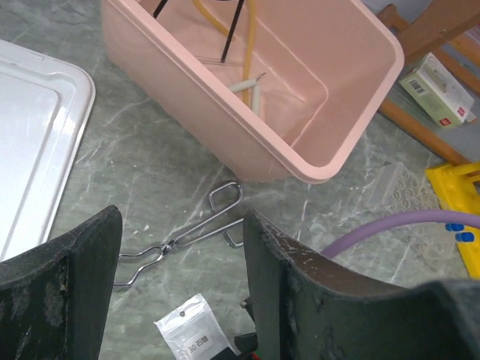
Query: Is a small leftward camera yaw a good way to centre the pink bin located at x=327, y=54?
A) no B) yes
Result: A)
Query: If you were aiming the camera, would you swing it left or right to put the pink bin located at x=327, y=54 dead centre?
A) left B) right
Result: B)
